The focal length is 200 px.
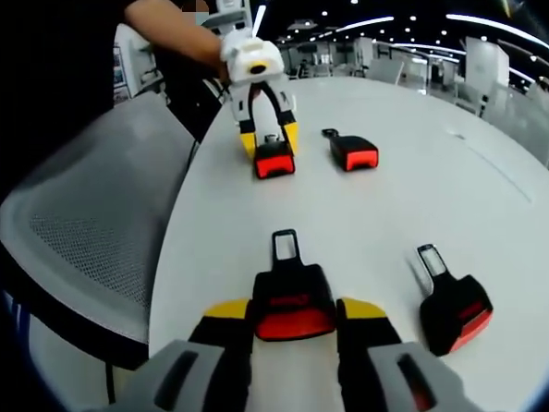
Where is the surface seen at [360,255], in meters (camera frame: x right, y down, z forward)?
(0.070, 0.040, 0.145)

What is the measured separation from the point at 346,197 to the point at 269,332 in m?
0.156

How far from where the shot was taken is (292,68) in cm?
474.2

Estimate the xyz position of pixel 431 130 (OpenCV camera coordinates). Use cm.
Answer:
(35.9, -18.4, 32.0)

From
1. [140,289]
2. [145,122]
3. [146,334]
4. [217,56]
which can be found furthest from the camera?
[145,122]

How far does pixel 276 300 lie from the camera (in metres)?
0.105

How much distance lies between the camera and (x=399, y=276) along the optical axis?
121mm

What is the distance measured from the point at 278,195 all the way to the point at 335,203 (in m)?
0.066

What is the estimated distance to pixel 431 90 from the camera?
3330 mm

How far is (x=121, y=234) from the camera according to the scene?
17.6cm

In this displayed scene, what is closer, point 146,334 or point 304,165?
point 146,334

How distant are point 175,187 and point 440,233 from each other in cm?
38.7

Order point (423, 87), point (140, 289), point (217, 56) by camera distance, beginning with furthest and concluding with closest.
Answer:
point (423, 87)
point (217, 56)
point (140, 289)

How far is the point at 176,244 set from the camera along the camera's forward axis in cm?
19.4

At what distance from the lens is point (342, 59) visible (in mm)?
4412

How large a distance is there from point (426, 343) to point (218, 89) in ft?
4.777

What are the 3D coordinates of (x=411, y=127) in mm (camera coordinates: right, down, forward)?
(305, -183, 335)

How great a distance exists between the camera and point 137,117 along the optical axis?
26.3 cm

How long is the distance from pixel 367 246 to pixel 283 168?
0.141 metres

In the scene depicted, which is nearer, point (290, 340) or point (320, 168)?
point (290, 340)

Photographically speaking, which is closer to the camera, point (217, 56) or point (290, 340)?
point (290, 340)

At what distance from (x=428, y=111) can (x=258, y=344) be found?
0.745 meters

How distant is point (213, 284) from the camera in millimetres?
150
